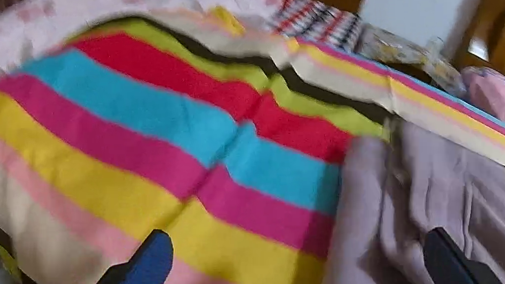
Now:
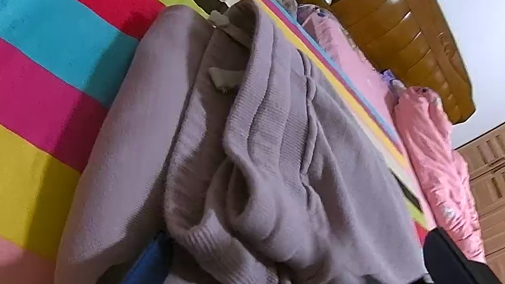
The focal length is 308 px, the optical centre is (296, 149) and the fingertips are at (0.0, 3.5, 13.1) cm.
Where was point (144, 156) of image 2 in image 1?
[362, 242]
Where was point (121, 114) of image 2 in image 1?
[343, 220]
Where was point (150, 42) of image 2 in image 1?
[350, 169]
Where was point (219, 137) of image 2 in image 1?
[407, 215]
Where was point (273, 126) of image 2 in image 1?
[440, 198]
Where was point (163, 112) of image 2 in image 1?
[369, 211]
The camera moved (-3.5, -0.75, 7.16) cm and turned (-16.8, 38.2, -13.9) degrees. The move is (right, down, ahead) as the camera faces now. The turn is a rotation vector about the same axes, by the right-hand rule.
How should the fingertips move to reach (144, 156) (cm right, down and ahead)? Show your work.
In image 1: (362, 242)
Lens distortion: too large to triangulate
Depth by eye ≈ 12.2 cm
Right of the camera ≈ -6.6 cm
Down from the camera ≈ 0.3 cm
Offset = (right, down, depth) − fingertips = (-6.6, 0.3, 12.2) − (0.0, 3.5, 13.1) = (-6.6, -3.2, -0.9) cm
Between the fingers? no
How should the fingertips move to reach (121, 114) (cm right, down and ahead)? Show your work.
In image 1: (343, 220)
Lens distortion: too large to triangulate
Depth by eye ≈ 12.2 cm
Right of the camera ≈ -7.9 cm
Down from the camera ≈ -1.6 cm
Offset = (right, down, depth) − fingertips = (-7.9, -1.6, 12.2) − (0.0, 3.5, 13.1) = (-7.9, -5.1, -0.9) cm
Between the fingers? no
